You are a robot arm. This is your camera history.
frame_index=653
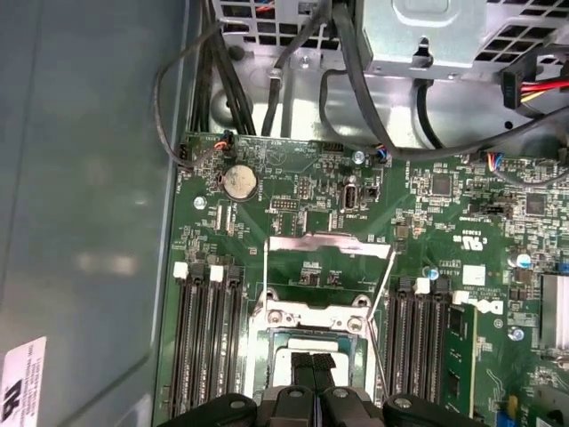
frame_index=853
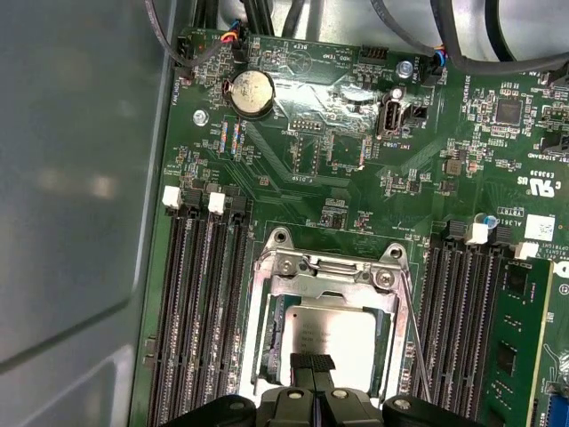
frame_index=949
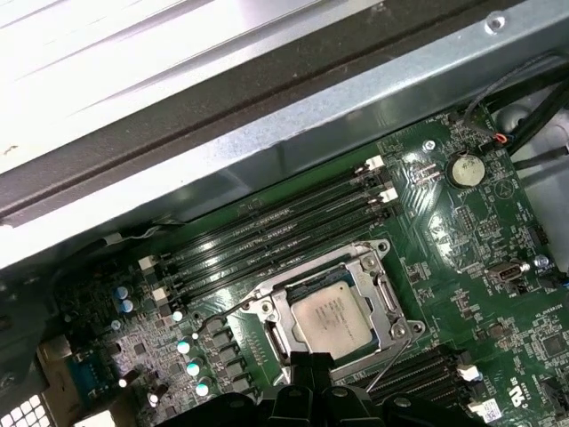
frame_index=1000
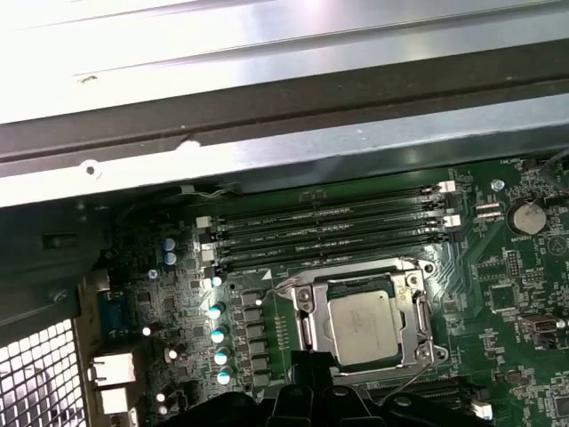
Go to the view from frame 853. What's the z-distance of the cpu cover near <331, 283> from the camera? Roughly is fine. Close to 16 centimeters.
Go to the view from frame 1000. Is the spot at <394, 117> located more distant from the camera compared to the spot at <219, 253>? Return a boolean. False
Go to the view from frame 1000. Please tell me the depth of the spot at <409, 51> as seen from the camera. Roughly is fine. Its depth is about 26 centimeters.
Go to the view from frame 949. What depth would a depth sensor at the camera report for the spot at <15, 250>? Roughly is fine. Looks like 8 centimeters.
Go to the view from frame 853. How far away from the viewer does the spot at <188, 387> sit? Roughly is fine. 17 centimeters, roughly.
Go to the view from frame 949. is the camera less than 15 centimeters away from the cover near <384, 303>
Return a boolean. False
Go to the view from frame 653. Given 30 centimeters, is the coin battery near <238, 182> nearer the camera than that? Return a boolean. True
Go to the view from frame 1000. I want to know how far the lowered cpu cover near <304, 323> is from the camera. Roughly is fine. I'd say 22 centimeters.
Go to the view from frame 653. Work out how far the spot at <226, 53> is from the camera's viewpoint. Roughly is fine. Estimated at 23 centimeters.
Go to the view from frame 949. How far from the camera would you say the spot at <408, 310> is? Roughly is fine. Maybe 22 centimeters.
